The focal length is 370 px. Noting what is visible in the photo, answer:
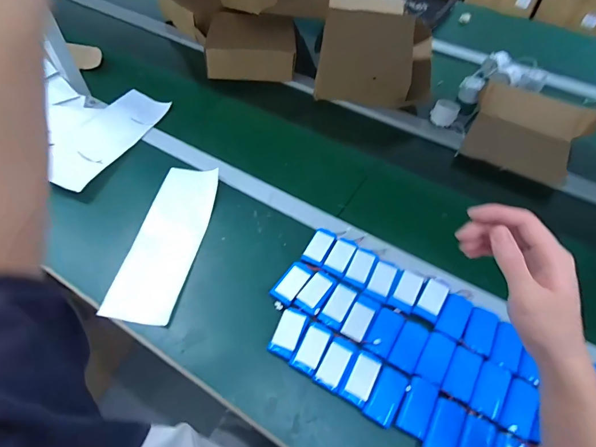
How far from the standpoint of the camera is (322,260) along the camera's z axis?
1.888 feet

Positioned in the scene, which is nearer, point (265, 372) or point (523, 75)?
point (265, 372)

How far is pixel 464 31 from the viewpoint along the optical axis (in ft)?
3.586

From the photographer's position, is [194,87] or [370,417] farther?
[194,87]

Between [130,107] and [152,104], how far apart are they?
1.80 inches

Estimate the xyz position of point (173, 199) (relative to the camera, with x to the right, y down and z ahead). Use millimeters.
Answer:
(-222, -42, 654)

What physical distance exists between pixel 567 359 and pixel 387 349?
0.227m

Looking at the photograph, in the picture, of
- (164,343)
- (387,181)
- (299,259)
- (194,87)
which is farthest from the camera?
(194,87)

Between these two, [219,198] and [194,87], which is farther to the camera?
[194,87]

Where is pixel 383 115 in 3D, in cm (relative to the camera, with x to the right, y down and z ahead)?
(18.5, -23.3, 80.3)

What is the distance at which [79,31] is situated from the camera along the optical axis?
99.2cm

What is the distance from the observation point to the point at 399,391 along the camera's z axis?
1.544 ft

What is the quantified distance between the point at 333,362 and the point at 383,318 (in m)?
0.098

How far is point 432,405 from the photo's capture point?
1.512ft

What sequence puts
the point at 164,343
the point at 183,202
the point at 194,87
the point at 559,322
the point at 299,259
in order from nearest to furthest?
the point at 559,322
the point at 164,343
the point at 299,259
the point at 183,202
the point at 194,87

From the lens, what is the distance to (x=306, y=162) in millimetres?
752

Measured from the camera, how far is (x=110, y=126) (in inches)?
30.11

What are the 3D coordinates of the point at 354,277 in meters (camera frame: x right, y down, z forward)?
(0.086, 0.083, 0.561)

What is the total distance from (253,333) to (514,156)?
674 millimetres

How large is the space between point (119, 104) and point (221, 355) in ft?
1.985

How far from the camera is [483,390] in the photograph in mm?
473

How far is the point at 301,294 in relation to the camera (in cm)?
54.5

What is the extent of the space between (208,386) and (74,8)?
1132 mm
